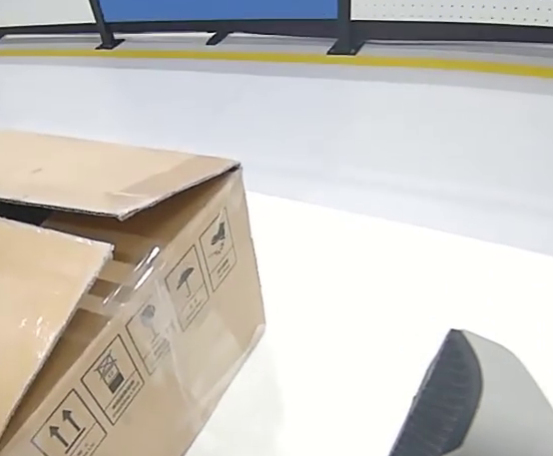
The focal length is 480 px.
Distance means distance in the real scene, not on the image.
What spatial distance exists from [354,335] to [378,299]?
45 mm

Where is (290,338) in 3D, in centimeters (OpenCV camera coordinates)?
(1.2, 10.0, 41.6)

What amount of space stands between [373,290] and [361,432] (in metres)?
0.14

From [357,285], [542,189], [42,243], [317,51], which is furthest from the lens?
[317,51]

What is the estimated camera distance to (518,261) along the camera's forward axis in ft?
1.48

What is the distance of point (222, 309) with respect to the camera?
352mm

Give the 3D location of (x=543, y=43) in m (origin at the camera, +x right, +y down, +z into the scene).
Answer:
(1.081, -0.738, 2.192)

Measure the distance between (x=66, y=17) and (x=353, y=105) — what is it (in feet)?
6.75

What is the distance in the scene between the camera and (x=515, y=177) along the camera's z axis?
5.242ft

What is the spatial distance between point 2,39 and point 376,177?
3.18 m

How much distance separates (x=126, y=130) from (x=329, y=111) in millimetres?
876

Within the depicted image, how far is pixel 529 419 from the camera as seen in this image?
3.17 inches

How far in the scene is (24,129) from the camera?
230.3 cm

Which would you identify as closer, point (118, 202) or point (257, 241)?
point (118, 202)

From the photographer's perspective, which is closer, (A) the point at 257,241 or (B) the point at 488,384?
(B) the point at 488,384

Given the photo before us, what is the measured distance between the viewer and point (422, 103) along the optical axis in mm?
2006

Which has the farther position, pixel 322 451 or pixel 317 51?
pixel 317 51

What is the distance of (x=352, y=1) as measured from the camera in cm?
239.3

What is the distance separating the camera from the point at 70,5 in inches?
117.83

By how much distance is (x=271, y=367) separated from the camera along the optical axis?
1.300 ft

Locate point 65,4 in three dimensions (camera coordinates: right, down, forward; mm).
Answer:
(-1278, -1346, 3001)

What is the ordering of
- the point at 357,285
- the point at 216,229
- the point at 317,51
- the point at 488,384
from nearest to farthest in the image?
the point at 488,384 < the point at 216,229 < the point at 357,285 < the point at 317,51

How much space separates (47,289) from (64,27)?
11.224ft
